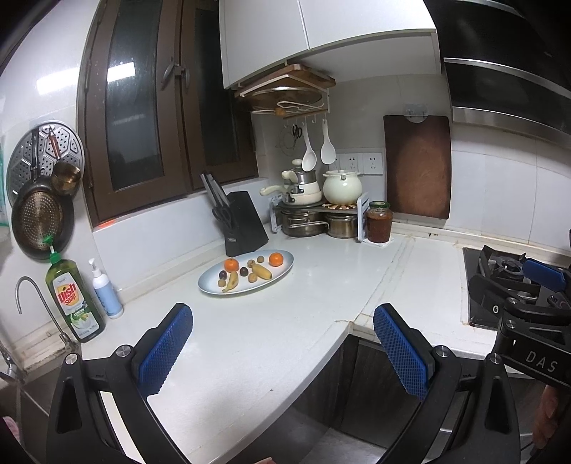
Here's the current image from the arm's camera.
(1) Could you check which is nearer to the camera, point (420,263) or the white pump bottle @ (105,291)?
Solution: white pump bottle @ (105,291)
(2) what depth is the banana @ (262,271) at
Give it in inches.
Solution: 25
(3) does the oval plate @ (281,273) sit closer to the lens than the pot rack @ (317,211) does
Solution: yes
(4) Looking at this photo, would you say the black knife block @ (244,222) is nearer to the camera than point (375,266)?
Solution: no
(5) Distance of the dark round fruit @ (243,271) from the lens (inches)?
Solution: 26
(6) What distance is point (334,92) from the camera at (inches)?
Solution: 31
(7) Compared with point (262,72), is point (251,323) farther from the camera?
Solution: no
